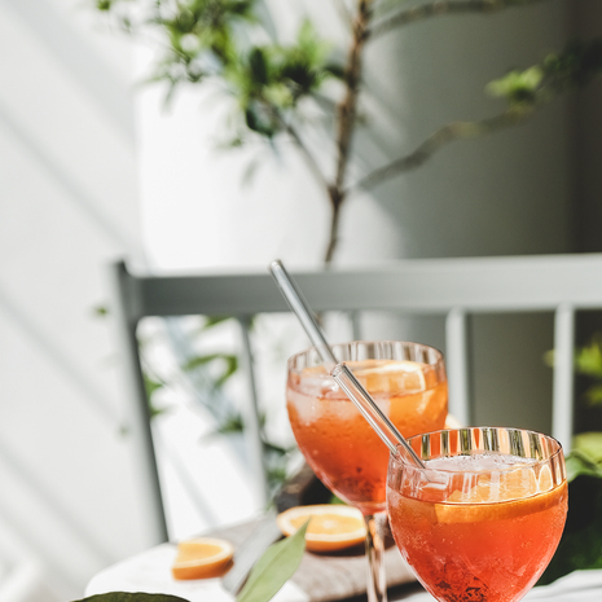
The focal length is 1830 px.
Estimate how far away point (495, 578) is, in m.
0.783
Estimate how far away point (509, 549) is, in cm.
77.5
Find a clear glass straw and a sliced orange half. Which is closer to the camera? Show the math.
Clear glass straw: at (342, 369), depth ≈ 79.1 cm
Sliced orange half: at (324, 526), depth ≈ 111.4 cm
Compare the depths: 79.1 < 111.4
Answer: clear glass straw
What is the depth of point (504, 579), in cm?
78.5
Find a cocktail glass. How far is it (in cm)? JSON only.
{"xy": [367, 482], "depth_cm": 94.8}
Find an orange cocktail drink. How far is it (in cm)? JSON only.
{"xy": [479, 530], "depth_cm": 76.9}
